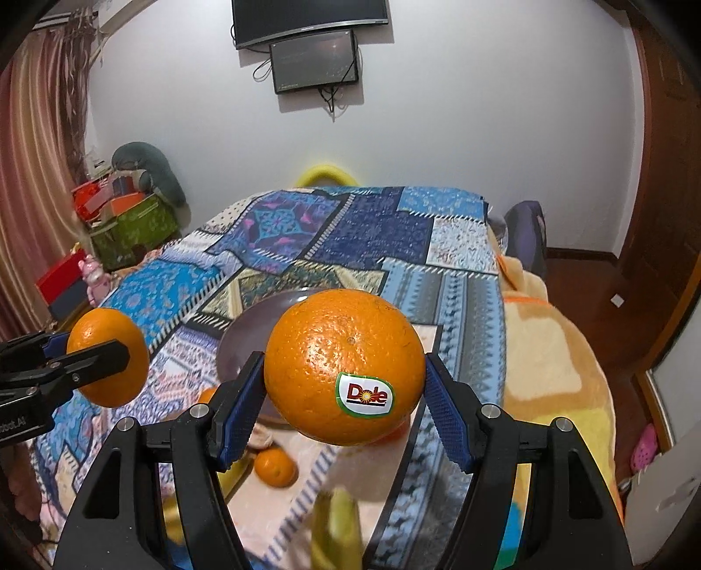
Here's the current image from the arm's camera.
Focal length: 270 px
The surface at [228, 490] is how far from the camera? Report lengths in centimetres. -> roughly 16.5 centimetres
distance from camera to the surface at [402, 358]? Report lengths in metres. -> roughly 0.092 metres
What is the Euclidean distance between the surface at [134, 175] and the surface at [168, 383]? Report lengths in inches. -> roughly 60.3 inches
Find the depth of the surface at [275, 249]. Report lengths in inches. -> roughly 19.5 inches
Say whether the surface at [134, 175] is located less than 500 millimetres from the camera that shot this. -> no
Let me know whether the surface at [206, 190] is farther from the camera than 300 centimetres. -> no
